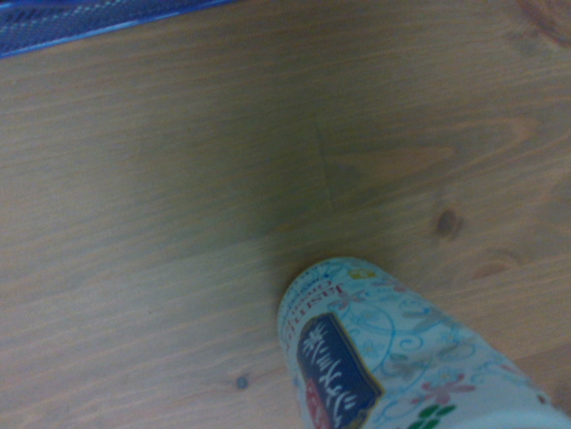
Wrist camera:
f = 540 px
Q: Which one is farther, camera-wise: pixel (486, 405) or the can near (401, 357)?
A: the can near (401, 357)
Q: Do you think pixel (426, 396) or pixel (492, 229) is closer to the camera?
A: pixel (426, 396)
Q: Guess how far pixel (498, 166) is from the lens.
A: approximately 24.1 cm
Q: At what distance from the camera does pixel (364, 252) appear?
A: approximately 23.7 cm
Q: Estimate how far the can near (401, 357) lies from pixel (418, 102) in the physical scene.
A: approximately 12.2 cm
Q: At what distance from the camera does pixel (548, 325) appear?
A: approximately 25.7 cm
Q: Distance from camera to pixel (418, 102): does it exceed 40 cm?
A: no
